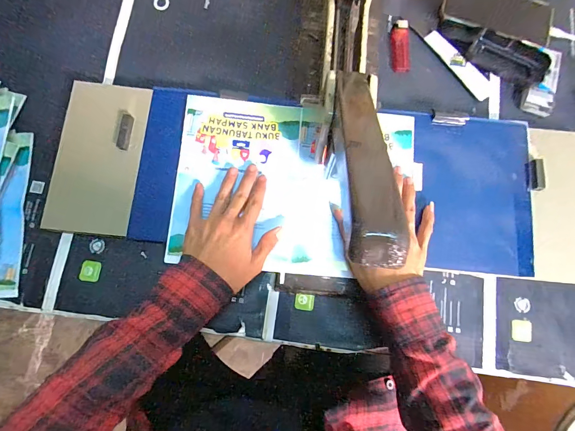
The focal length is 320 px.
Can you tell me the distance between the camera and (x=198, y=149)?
425 mm

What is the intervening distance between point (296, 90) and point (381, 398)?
0.44 m

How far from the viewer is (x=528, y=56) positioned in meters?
0.47

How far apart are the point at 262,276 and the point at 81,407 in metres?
0.22

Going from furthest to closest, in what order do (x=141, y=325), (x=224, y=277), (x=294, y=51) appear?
(x=294, y=51)
(x=224, y=277)
(x=141, y=325)

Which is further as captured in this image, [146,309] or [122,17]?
[122,17]

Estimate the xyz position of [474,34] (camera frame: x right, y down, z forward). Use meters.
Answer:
(0.275, -0.266, 0.476)

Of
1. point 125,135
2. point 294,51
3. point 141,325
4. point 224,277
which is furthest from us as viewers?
point 294,51

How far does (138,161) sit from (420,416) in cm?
43.3

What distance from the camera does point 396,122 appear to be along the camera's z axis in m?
0.44

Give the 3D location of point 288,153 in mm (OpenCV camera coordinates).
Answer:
(1, -83, 430)

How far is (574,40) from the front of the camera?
0.51 meters

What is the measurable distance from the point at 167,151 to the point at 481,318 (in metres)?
0.47

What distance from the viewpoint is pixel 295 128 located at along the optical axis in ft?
1.43

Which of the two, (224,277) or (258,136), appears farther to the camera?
(258,136)

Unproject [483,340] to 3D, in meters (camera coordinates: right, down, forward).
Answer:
(0.251, 0.160, 0.415)

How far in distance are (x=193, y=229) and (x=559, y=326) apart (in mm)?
480

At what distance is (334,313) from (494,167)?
291 mm

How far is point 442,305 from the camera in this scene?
0.42 meters

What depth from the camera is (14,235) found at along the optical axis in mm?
420

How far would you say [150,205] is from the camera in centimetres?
41.3

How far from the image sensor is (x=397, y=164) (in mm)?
423

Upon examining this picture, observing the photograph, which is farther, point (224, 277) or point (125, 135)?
point (125, 135)
